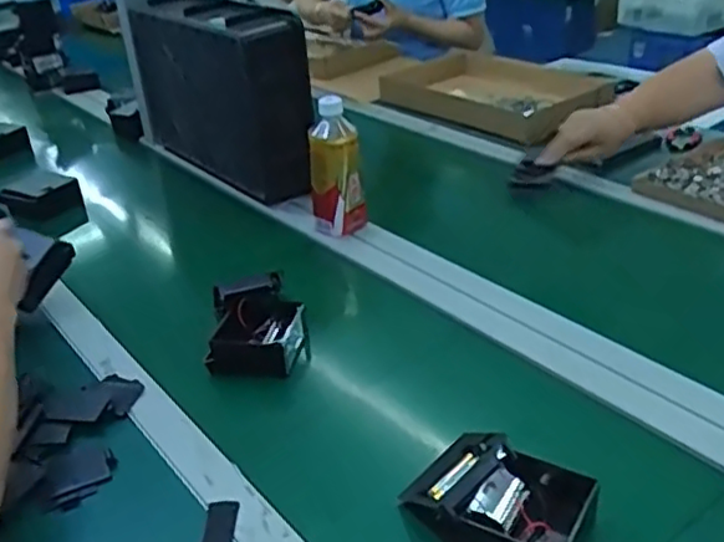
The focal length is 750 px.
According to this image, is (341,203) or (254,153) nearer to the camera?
(341,203)

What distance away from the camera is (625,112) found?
3.866ft

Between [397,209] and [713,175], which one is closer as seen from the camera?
[713,175]

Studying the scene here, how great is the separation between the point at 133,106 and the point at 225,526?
122.7 cm

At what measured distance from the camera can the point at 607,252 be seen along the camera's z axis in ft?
5.184

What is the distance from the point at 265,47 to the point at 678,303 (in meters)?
0.974

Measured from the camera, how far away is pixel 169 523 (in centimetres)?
60.8

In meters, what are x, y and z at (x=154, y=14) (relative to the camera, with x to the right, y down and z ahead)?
(-0.372, -0.461, 1.337)

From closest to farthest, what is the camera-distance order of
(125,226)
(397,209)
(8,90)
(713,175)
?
(713,175) → (125,226) → (397,209) → (8,90)

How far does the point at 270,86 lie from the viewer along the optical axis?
3.610ft

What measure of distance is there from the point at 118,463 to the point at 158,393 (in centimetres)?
8.9

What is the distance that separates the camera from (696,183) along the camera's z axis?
1109mm

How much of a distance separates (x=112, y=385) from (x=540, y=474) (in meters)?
0.432

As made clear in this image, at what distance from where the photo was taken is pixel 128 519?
62.2 cm

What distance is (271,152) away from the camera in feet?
3.920

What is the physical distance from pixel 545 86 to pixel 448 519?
1.532m

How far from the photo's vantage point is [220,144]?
1186mm

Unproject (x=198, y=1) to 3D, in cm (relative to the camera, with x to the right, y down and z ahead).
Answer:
(-26.3, -43.3, 119.9)

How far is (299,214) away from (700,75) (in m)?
0.678

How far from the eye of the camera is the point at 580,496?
56.3cm

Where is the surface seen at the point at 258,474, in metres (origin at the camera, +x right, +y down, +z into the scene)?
(-0.127, 0.250, 0.915)

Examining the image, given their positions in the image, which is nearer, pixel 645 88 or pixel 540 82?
pixel 645 88

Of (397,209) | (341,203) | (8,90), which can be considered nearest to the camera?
(341,203)
